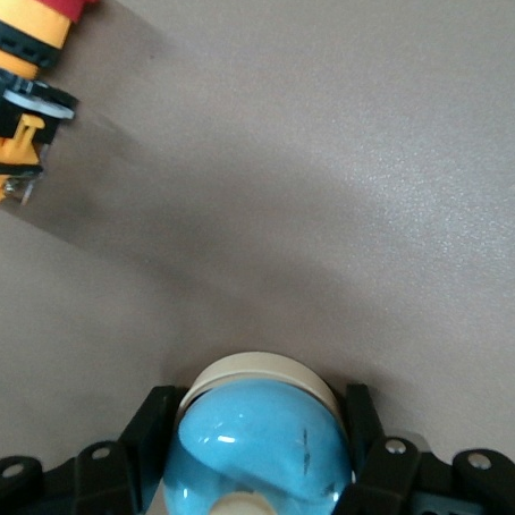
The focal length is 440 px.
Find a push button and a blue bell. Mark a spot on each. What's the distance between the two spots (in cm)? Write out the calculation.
Push button: at (5, 51), depth ≈ 11.9 cm
Blue bell: at (261, 445), depth ≈ 12.0 cm
Offset across the image ≈ 12.9 cm
Depth offset = 12.0 − 11.9 = 0.1 cm
Distance = √(offset across the image² + depth offset²) = √(12.9² + 0.1²) = 12.9 cm
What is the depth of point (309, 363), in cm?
15.0
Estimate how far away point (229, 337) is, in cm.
15.0
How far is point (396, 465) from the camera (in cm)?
10.5
